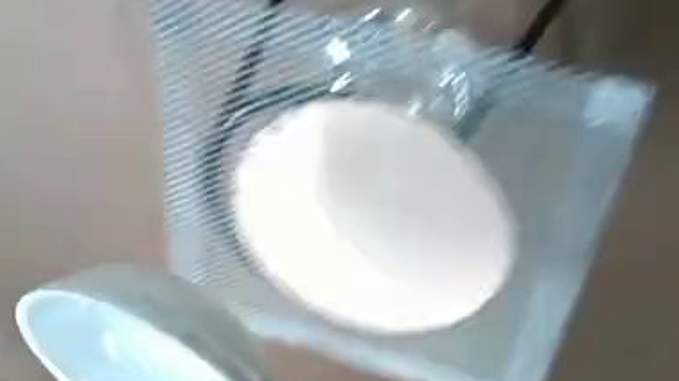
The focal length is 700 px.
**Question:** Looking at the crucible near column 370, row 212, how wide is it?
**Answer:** The true width of the crucible near column 370, row 212 is 8.2 centimeters.

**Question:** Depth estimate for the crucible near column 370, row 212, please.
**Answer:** Along the camera's viewing axis, the crucible near column 370, row 212 is 20.0 centimeters out.

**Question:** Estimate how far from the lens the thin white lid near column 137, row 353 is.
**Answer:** The camera is separated from the thin white lid near column 137, row 353 by 16.7 centimeters.

